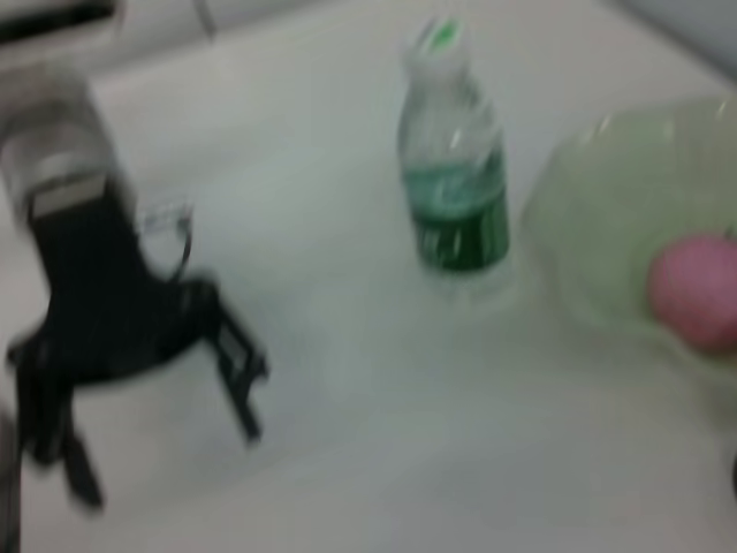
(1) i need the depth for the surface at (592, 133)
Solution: 455 millimeters
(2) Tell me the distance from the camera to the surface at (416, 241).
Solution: 428 millimeters
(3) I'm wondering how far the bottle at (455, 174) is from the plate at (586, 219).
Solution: 118 millimeters
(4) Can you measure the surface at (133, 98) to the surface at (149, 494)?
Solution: 446 millimeters
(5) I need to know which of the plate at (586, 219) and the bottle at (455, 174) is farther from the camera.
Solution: the plate
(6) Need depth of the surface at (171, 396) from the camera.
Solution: 437 millimeters
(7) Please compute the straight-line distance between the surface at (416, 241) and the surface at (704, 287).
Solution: 161 millimeters
